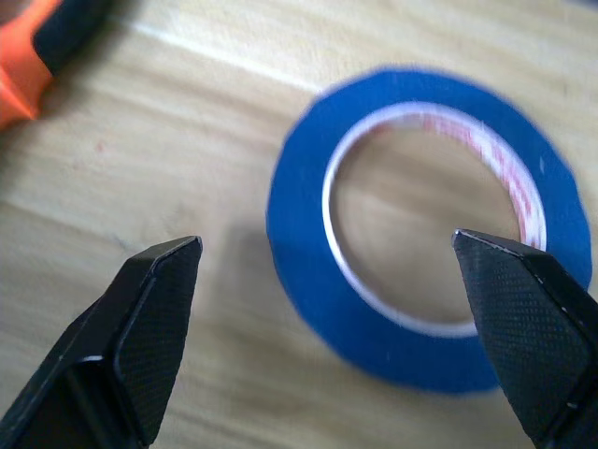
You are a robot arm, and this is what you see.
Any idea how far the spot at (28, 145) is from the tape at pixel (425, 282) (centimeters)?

13.9 centimetres.

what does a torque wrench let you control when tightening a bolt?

how much torque is applied

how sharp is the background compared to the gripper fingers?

blurrier than the fingers

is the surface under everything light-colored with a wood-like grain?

yes, it is

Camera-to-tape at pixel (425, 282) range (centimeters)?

12.1 centimetres.

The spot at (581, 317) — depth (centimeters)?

6.1 centimetres.

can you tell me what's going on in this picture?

two dark gripper fingers are above a wood-grain surface with a roll of blue tape on it, and part of an orange and black object shows in the top left corner.

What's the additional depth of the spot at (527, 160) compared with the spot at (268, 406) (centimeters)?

3.0 centimetres.

